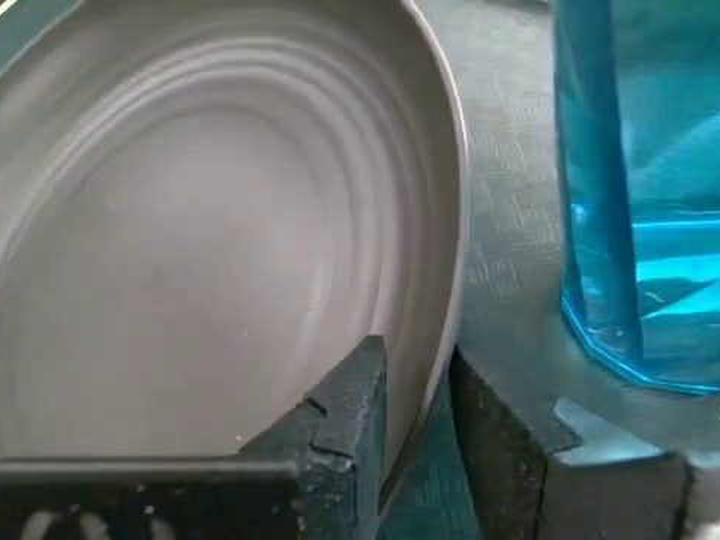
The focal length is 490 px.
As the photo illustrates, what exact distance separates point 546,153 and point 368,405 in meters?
0.138

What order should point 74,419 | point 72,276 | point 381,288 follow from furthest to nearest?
point 72,276 → point 74,419 → point 381,288

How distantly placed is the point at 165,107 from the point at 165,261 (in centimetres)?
6.5

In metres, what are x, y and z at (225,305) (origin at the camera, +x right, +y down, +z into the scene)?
(-0.044, 0.012, 0.162)

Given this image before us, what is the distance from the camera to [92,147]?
0.202 metres

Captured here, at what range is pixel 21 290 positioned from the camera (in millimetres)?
194

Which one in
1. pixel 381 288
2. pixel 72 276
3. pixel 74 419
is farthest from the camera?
pixel 72 276

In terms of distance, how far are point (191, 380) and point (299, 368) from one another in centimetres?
3.9

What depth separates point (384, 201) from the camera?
146 mm

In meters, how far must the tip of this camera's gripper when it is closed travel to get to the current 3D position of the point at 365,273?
0.042

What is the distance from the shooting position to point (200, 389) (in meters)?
0.156

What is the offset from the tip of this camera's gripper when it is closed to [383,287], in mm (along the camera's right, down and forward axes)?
(-8, -13, 31)

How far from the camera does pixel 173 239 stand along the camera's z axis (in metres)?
0.178

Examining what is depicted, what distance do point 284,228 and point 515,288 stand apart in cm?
7.9

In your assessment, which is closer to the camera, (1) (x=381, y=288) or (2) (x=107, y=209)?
(1) (x=381, y=288)

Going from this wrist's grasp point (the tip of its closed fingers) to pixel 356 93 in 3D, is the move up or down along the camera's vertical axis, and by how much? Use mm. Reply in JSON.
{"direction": "up", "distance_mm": 75}

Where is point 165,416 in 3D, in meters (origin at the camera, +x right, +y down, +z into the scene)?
(-0.062, 0.047, 0.156)

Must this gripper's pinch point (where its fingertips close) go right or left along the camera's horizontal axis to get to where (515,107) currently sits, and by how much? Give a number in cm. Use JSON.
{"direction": "right", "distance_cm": 4.6}

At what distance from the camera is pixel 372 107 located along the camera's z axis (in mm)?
152

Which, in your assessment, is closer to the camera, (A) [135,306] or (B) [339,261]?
(B) [339,261]

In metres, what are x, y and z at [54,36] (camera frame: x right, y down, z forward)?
(-0.125, -0.095, 0.201)

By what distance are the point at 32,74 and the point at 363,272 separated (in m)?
0.169

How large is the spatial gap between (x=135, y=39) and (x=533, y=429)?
0.680 feet

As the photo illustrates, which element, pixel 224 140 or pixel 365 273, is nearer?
pixel 365 273

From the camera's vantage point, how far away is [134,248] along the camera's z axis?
183 millimetres

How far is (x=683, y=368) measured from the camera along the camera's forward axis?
0.405ft

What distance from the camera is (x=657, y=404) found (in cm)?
13.1
